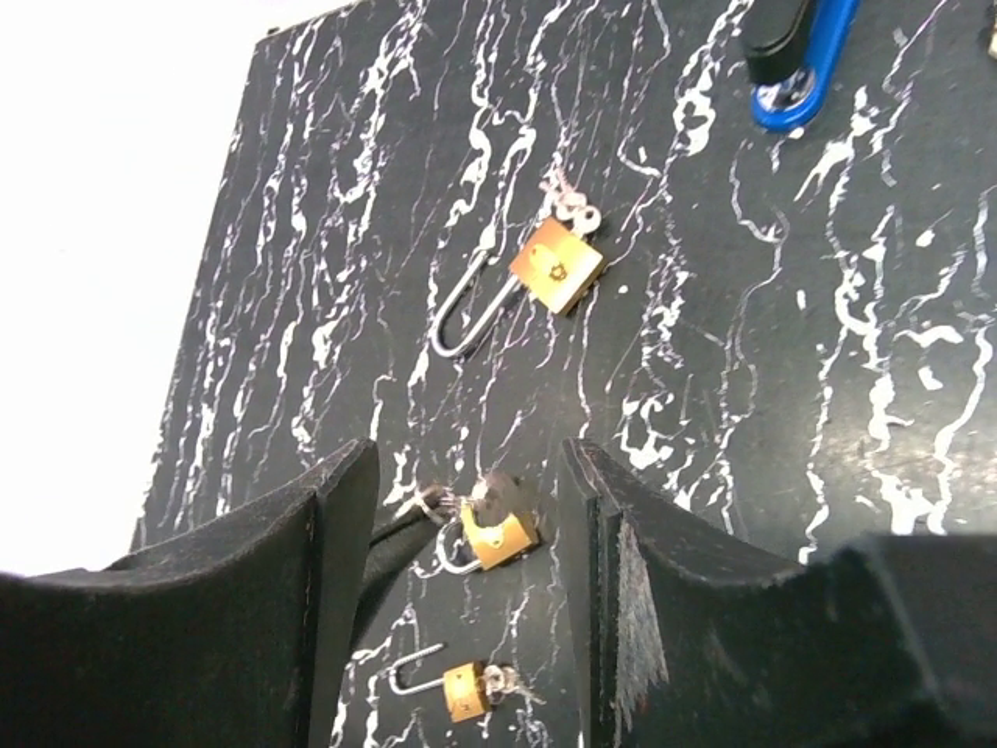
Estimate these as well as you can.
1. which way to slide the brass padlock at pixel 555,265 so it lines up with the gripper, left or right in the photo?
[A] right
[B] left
B
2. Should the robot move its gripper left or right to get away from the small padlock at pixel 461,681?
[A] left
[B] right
B
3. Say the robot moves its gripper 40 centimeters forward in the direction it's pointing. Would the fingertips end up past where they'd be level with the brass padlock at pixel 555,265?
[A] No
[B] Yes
B
